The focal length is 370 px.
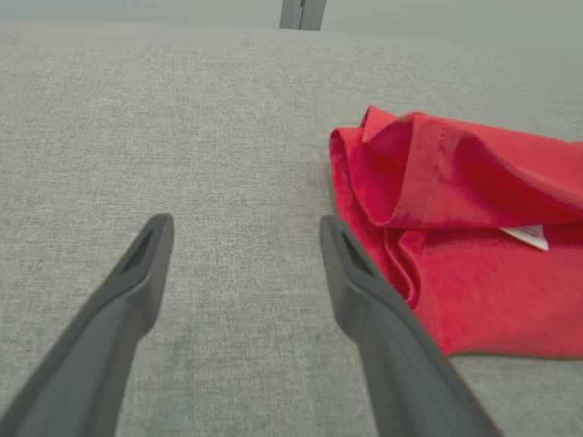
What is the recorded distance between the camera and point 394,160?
17.8 centimetres

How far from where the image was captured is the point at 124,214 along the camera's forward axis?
0.527 feet

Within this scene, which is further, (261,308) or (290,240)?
(290,240)

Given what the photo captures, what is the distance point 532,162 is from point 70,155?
0.237 m

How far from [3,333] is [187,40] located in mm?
267

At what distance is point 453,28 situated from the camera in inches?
27.92

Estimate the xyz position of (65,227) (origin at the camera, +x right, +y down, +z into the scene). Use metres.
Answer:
(-0.101, 0.004, 0.151)

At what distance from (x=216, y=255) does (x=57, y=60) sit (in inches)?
8.43

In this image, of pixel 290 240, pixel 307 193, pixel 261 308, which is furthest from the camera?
pixel 307 193

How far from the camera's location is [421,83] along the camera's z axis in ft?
0.951

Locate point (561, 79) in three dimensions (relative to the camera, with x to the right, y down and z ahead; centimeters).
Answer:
(23.2, -12.1, 33.9)

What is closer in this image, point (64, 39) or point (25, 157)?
point (25, 157)

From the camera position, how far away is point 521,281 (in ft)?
0.578

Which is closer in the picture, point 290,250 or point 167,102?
point 290,250

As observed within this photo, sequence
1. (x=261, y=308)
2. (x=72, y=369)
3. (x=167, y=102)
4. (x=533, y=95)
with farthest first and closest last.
(x=533, y=95) → (x=167, y=102) → (x=261, y=308) → (x=72, y=369)

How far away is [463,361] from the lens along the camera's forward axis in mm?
152

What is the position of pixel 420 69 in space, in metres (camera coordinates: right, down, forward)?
(0.103, -0.120, 0.307)

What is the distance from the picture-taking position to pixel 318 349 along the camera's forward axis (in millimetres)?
141

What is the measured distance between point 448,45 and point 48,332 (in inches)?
15.58

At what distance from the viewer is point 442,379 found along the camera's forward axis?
6.6cm

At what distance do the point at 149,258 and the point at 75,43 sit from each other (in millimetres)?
281

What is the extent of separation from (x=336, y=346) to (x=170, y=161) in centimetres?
12.2

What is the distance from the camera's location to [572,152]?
0.668 ft
